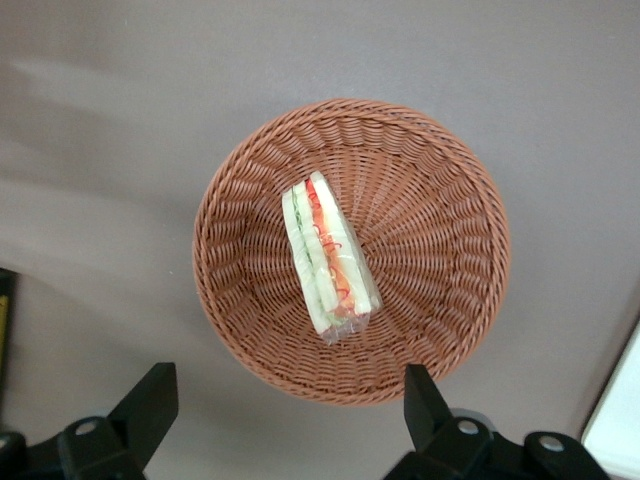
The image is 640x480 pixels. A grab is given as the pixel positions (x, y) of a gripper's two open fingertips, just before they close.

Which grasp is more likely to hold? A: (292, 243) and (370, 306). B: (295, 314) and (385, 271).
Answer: B

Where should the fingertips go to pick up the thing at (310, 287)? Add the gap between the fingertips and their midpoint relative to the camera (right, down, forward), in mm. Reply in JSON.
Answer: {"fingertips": [[286, 292], [379, 257]], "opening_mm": 82, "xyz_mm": [7, 24, 316]}

